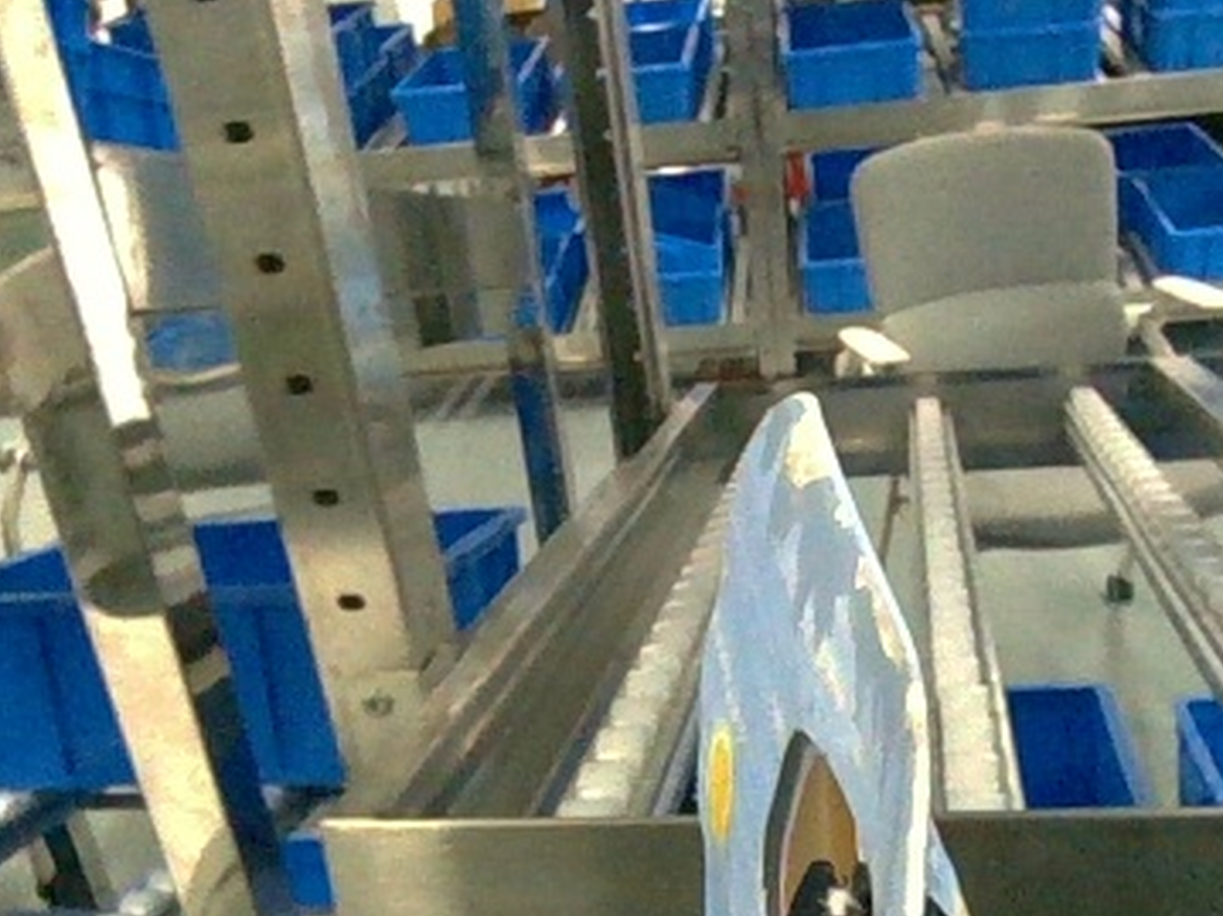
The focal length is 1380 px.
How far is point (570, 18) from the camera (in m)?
1.045
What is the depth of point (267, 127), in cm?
52.5
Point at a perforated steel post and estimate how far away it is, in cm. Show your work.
Position in the image: (284, 437)
Edge pixels: (220, 273), (376, 237)
Size in the image = √((376 − 220)² + (273 − 237)²) = 160 px
Real size ≈ 6.8 cm
Depth = focal length × real size / size in the image = 1380 × 6.8 / 160 = 58.6 cm
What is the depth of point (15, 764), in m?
1.199
